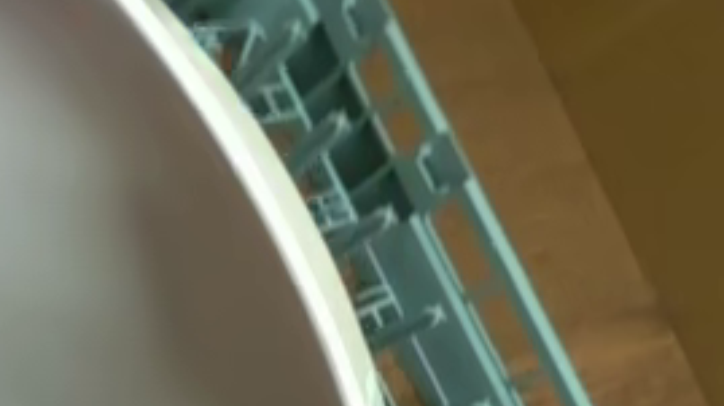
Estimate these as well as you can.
> Range to the point at (270,388), in millimeters? Answer in JSON.
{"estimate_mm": 108}
> How much distance separates the camera from the point at (157,358), in millimeters? Answer in JSON.
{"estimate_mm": 115}
> What distance is the point at (367,151) from the camera at, in millimeters? Answer in JSON.
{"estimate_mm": 477}
> how far is it the point at (157,358) to the point at (25,216)
Give it in millimeters. Answer in JSON.
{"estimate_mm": 25}
> Can you tell how far the point at (25,216) is from the camera, in millimeters? Answer in JSON.
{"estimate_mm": 115}
> Find the depth of the point at (679,17). Give it in millimeters. Answer in JSON.
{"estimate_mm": 598}
> How far does the camera sit from the point at (421,375), in millimeters? Answer in JSON.
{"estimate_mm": 475}
> Is the point at (437,254) less than 900 millimeters away from where the picture was taken? Answer in JSON.
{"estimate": true}
